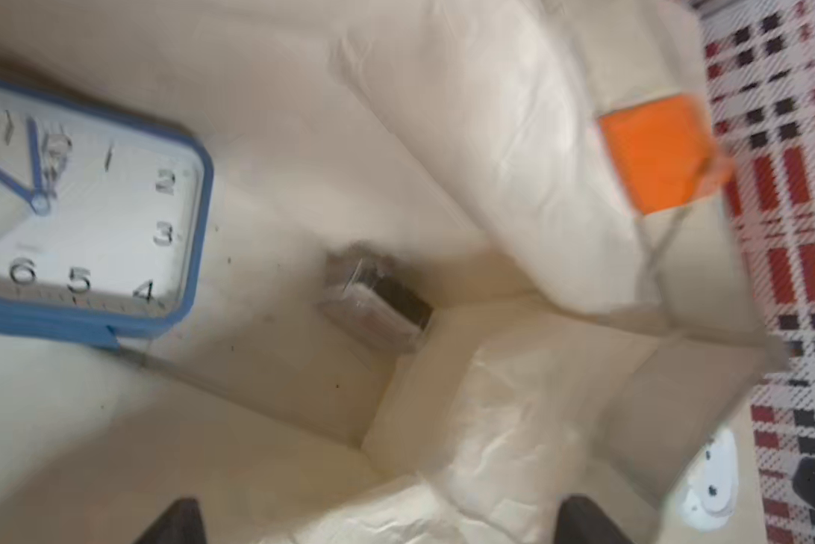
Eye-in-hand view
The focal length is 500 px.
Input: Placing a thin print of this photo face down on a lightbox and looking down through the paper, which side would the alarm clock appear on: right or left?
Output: right
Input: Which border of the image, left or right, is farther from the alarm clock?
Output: right
